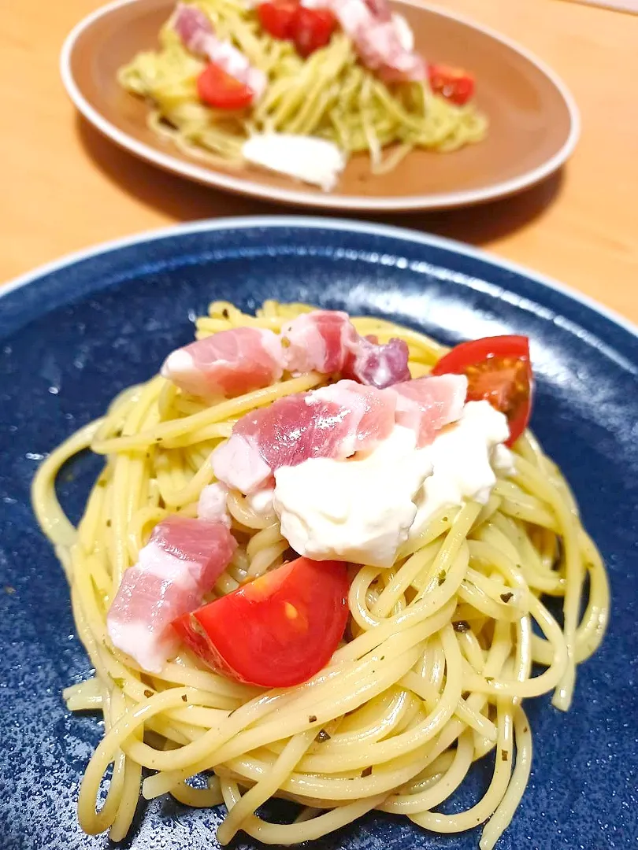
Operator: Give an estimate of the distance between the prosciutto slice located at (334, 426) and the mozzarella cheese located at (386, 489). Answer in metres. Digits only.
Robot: 0.019
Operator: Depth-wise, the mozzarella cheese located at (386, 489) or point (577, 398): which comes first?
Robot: mozzarella cheese located at (386, 489)
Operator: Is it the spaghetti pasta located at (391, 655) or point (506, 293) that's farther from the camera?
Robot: point (506, 293)
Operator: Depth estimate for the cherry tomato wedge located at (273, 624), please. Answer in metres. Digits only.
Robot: 0.199
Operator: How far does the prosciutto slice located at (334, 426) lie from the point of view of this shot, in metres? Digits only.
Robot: 0.213
